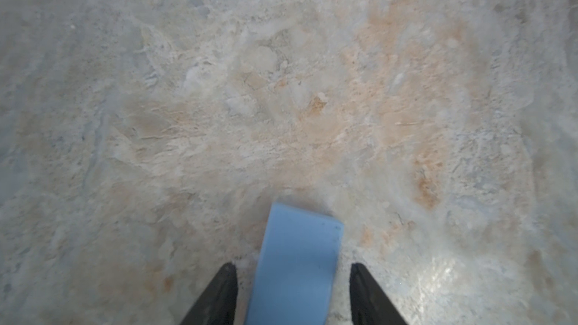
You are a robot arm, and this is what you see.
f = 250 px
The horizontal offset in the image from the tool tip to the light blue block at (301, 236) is 0.1 in right.
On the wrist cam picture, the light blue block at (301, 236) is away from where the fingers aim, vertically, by 0.6 in up.
